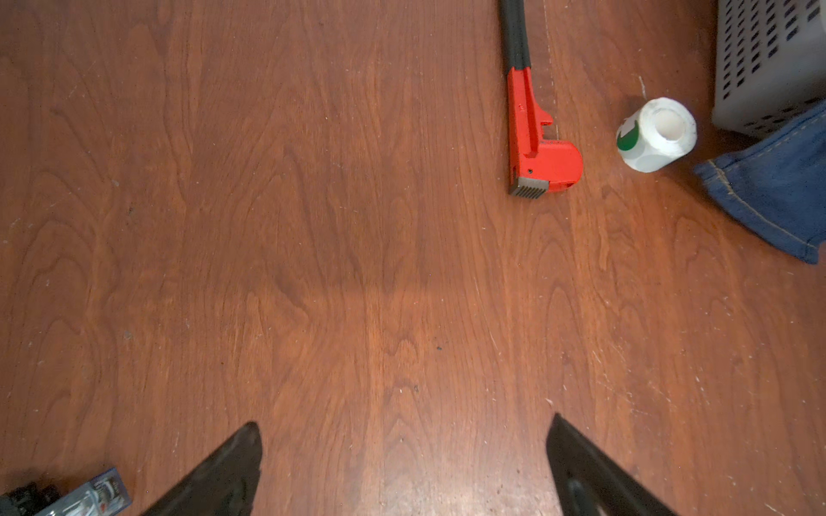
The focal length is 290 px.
- TCP lateral offset to the tape roll: Right: 22.7 cm.
- fingertip-to-red wrench distance: 23.9 cm.
- jaw tips to the tape roll forward along the tool axis: 21.4 cm.
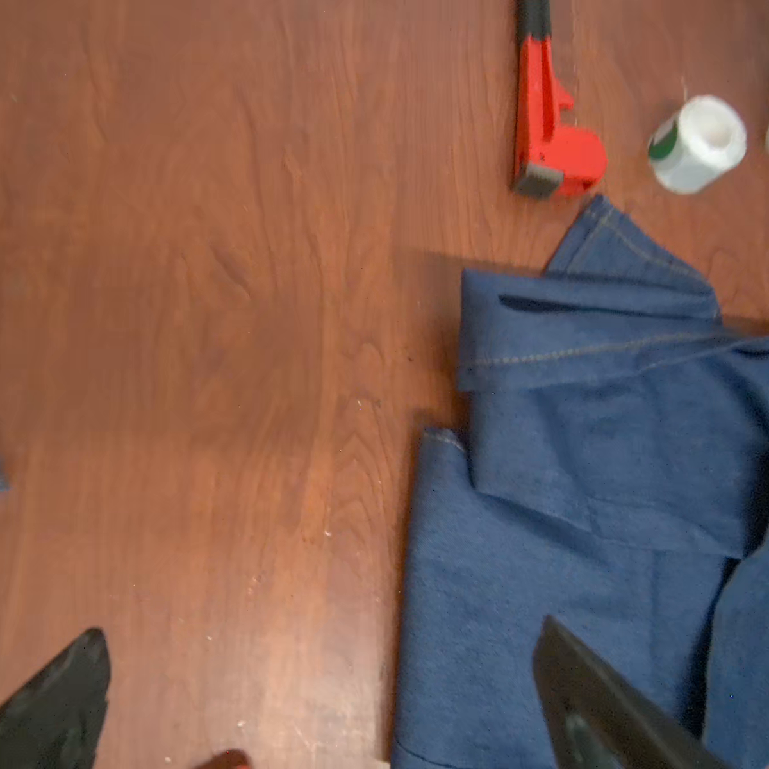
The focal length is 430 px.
- TCP lateral offset to the tape roll: Right: 26.8 cm.
- jaw tips to the tape roll forward along the tool axis: 28.2 cm.
